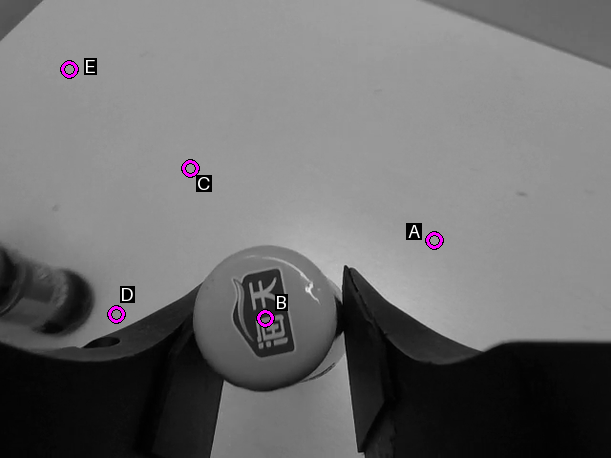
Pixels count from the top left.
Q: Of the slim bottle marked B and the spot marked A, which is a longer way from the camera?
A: The spot marked A
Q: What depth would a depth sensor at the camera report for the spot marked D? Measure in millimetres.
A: About 387 millimeters
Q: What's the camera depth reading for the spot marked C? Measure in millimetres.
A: About 440 millimeters
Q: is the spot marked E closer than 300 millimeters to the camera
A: No
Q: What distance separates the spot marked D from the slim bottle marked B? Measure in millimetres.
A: About 356 millimeters
